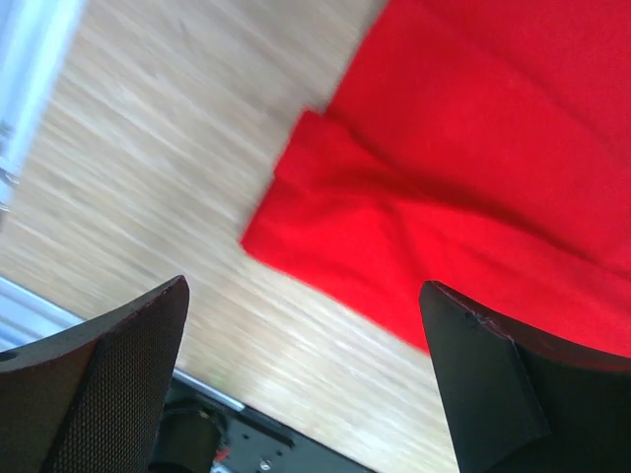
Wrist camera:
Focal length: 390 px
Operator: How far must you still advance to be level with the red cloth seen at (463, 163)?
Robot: 4.9in.
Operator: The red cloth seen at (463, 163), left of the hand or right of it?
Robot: Right.
